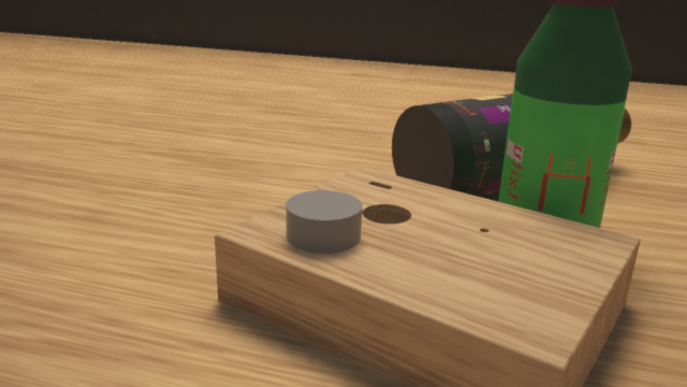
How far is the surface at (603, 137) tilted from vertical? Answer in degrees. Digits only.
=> 0
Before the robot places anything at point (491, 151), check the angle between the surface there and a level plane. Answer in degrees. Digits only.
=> 74
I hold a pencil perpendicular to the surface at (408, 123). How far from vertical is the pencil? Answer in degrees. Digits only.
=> 90
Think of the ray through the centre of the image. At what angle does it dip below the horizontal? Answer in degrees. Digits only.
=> 22
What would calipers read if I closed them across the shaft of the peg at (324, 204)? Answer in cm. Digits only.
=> 3
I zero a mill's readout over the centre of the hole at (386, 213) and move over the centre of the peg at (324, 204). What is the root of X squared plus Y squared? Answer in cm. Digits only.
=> 4
